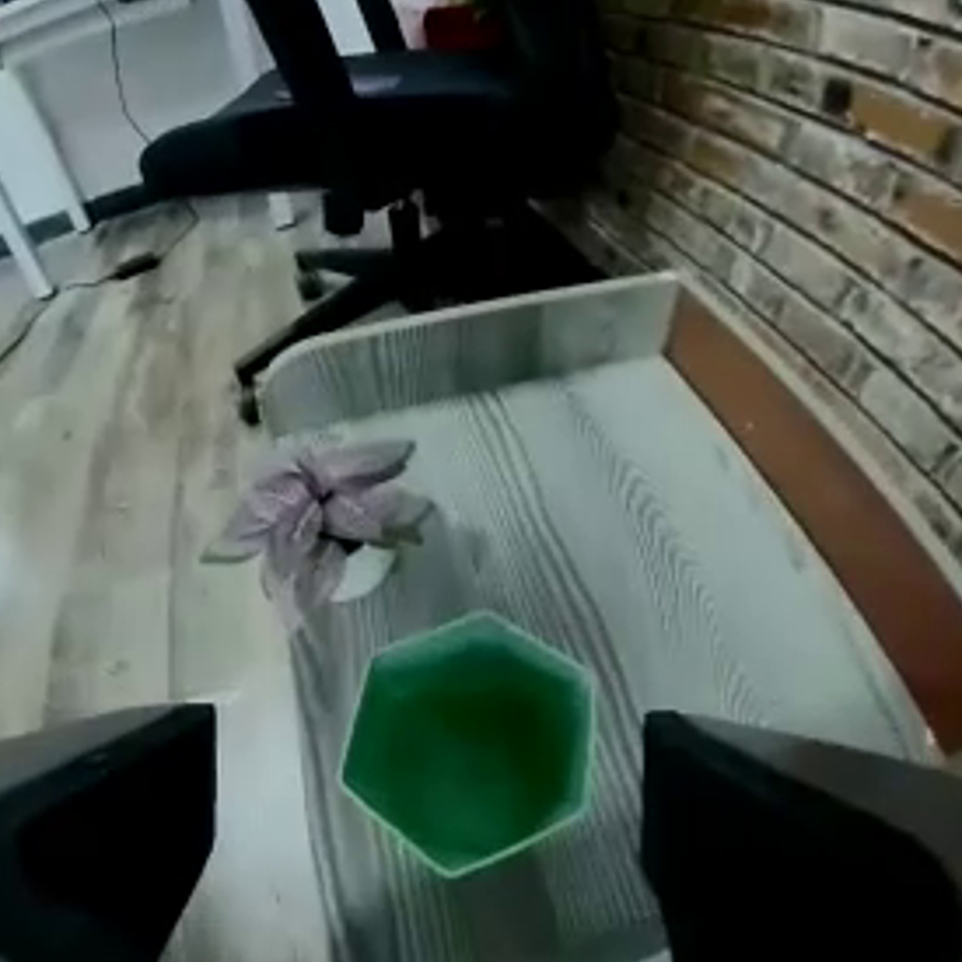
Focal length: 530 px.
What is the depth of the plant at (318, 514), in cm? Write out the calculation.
Physical size ~ 5.3 cm
Edge pixels: (281, 461), (349, 559)
Size in the image = sqrt((349 - 281)**2 + (559 - 461)**2) = 119 px
Distance = focal length * physical size / size in the image = 530 * 5.3 / 119 = 23.6 cm
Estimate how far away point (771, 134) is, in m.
0.468
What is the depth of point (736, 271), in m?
0.599
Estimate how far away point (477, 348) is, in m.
0.338
